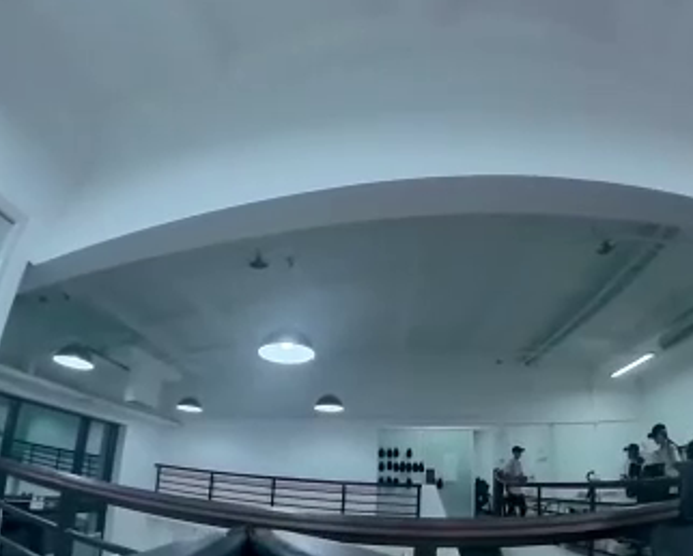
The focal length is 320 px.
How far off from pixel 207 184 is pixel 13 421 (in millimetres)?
5379

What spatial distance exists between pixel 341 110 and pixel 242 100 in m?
0.708

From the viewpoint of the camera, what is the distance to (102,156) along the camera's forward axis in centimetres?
202.3

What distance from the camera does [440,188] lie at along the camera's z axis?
139.9cm

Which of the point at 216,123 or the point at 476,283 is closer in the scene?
the point at 216,123

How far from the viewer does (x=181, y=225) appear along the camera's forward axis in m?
1.438

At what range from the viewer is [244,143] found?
5.556 ft

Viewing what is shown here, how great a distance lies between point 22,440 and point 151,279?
12.309 ft

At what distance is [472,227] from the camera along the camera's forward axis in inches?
133.07

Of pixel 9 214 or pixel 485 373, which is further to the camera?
pixel 485 373

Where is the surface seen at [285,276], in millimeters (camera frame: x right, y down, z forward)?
(-692, -25, 3762)

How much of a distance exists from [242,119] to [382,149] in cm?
89.0

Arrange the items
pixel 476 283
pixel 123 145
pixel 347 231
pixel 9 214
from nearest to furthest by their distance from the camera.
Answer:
pixel 9 214 < pixel 123 145 < pixel 347 231 < pixel 476 283

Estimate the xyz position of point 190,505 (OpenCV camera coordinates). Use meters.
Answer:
(-0.461, 0.699, 0.761)

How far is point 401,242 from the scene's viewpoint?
136.88 inches

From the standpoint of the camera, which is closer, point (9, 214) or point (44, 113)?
point (9, 214)

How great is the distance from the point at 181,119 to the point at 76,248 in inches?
44.31

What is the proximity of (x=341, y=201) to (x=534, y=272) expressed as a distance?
3319 millimetres

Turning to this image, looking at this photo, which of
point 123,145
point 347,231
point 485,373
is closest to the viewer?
point 123,145

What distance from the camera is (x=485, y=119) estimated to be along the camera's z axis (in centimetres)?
157.0

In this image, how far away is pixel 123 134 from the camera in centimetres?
212.0

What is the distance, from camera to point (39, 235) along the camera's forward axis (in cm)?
153.5

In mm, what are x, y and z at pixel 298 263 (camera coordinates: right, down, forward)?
(-516, -161, 3603)
